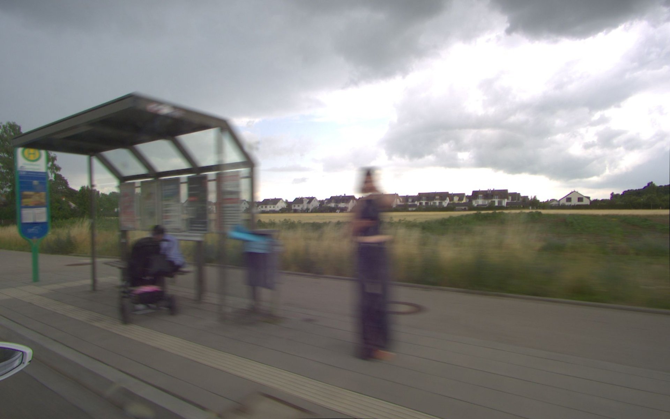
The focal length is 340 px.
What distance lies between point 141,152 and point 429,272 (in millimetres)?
5625

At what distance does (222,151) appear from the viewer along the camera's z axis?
4.34 metres

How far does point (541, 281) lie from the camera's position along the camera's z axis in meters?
5.90

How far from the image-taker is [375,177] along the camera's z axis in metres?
3.28

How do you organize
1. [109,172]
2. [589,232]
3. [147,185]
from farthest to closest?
[589,232] → [109,172] → [147,185]

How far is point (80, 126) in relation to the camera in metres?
4.25

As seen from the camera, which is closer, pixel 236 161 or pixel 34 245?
pixel 236 161

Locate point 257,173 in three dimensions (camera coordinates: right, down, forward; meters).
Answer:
(-1.12, -0.59, 4.92)

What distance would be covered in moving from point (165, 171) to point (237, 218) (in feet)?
6.81

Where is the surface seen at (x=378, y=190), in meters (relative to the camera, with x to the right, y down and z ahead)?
(0.43, -0.24, 3.37)

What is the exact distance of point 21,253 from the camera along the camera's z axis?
51.3 ft

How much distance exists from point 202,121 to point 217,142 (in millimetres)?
373

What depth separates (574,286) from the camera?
5556 mm

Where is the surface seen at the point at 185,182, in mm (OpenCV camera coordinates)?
(-2447, -529, 5587)

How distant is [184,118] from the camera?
3894 mm

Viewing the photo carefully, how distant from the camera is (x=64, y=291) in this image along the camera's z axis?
6.36 m

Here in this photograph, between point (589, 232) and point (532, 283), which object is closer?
point (532, 283)

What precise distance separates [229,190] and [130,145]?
2159 mm

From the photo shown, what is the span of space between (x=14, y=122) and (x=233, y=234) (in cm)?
7980

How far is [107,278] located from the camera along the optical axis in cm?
774

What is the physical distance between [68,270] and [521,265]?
11.2 meters

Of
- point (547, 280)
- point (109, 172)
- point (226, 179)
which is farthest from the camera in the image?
point (109, 172)

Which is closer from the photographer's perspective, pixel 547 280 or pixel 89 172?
pixel 547 280
